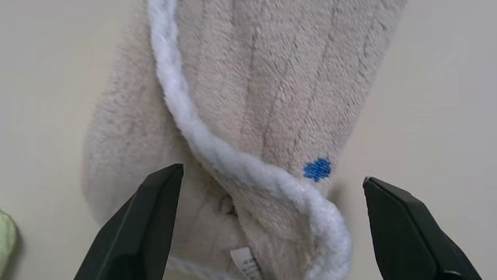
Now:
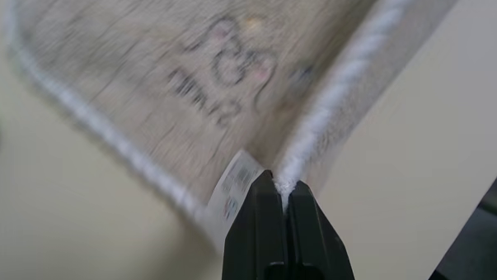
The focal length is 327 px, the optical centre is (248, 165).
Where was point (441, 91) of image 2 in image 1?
[423, 165]
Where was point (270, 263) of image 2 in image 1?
on the gripper
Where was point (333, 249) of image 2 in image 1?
on the gripper
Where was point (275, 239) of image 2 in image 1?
on the gripper
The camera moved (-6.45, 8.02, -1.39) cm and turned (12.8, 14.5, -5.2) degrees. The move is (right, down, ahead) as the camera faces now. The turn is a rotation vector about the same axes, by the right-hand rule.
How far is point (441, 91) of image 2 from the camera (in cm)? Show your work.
Match in image 1: (423, 165)
Lens distortion: small
Without the rotation = (423, 165) rotated by (-12.8, -14.5, 5.2) degrees = (327, 247)
Parallax in y = 247 - 91 = 156 px
Pixels from centre = 247 - 165 = 82 px
Depth = (focal length * move down - pixels from centre * move ahead) / parallax = (327 * 8.02 - 82 * (-1.39)) / 156 = (2622.54 - (-113.98)) / 156 = 2736.52 / 156 = 17.5 cm
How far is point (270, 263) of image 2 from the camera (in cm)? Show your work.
Match in image 1: it moves with the camera, so can't triangulate
Depth ≈ 8.1 cm
